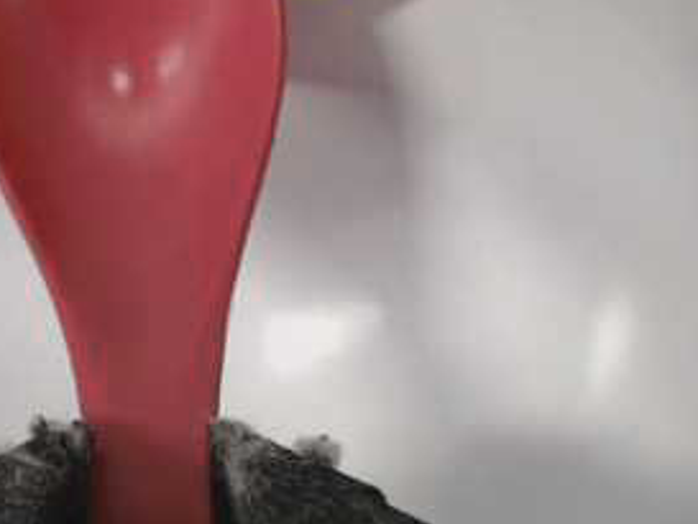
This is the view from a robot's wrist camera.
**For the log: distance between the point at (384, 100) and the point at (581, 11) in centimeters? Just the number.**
3.5

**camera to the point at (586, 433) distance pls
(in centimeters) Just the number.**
18.6

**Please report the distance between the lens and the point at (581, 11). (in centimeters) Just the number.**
18.7

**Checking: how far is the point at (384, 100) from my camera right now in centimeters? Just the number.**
21.5

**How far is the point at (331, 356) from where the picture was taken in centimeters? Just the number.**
22.2

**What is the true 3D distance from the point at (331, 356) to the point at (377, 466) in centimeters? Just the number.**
1.7

